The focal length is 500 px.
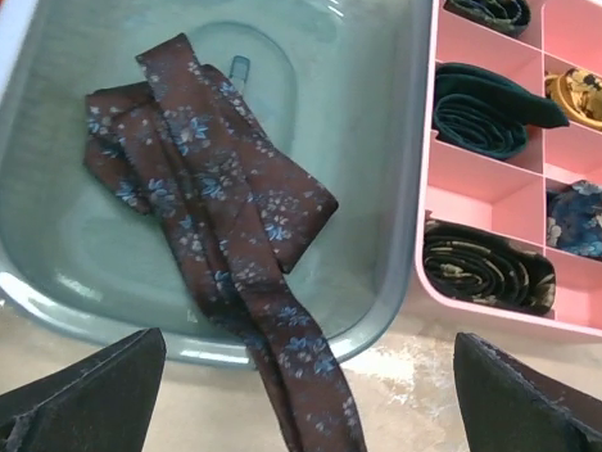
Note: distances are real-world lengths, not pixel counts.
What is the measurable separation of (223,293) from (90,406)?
232 millimetres

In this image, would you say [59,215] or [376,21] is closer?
[59,215]

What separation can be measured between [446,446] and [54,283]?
301 mm

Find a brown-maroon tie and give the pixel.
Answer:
(223, 236)

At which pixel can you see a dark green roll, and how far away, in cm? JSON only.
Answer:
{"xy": [480, 108], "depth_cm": 38.2}

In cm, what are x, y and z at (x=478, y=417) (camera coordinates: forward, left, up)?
(11.9, -4.4, -4.8)

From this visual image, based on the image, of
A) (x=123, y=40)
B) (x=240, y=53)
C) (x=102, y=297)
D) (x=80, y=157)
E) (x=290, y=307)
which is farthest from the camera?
(x=240, y=53)

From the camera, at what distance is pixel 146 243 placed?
34.6 cm

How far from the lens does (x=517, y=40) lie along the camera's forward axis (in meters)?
0.441

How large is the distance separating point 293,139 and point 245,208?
9.3 cm

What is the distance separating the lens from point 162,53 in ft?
1.006

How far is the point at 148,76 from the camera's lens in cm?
30.3

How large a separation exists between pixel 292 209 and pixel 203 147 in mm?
71

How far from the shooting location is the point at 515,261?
362mm

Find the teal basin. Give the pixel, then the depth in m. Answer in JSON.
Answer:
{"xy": [32, 116], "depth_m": 0.346}

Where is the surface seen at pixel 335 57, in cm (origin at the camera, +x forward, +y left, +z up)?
(43.1, -3.0, 14.2)

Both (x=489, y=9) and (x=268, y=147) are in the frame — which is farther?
(x=489, y=9)

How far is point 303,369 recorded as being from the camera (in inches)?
10.14

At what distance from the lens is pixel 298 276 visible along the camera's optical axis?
370mm

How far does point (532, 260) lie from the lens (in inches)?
14.00
